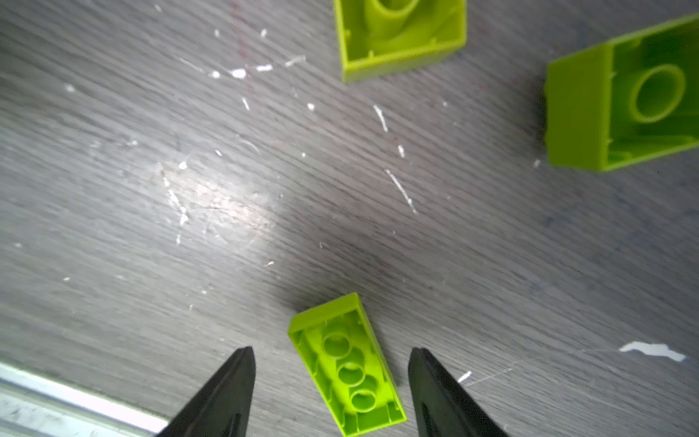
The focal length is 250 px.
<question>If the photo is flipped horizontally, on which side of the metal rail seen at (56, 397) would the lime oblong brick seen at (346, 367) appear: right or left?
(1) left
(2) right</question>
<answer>1</answer>
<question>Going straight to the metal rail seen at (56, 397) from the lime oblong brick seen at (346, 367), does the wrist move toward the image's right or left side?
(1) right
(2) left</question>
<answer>2</answer>
